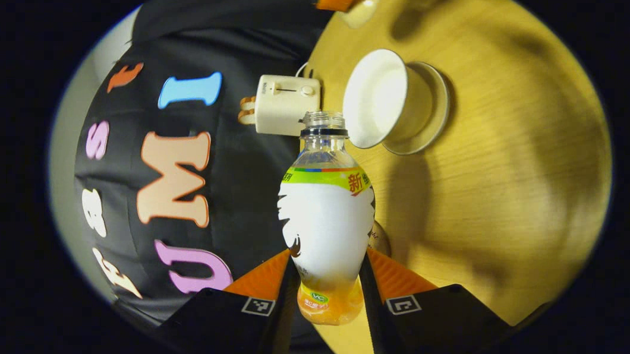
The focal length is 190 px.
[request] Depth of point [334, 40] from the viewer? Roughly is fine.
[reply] About 387 millimetres.
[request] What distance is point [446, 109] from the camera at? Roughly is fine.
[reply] About 118 millimetres.
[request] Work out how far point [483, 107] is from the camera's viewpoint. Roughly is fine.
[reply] About 92 millimetres.
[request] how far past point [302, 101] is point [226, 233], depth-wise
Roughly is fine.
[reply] About 156 millimetres.
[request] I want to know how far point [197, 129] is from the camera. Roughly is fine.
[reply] About 608 millimetres.
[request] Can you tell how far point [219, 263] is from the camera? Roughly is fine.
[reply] About 530 millimetres.
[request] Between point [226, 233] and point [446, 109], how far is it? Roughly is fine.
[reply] About 661 millimetres.
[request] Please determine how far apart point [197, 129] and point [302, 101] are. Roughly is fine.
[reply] About 469 millimetres.
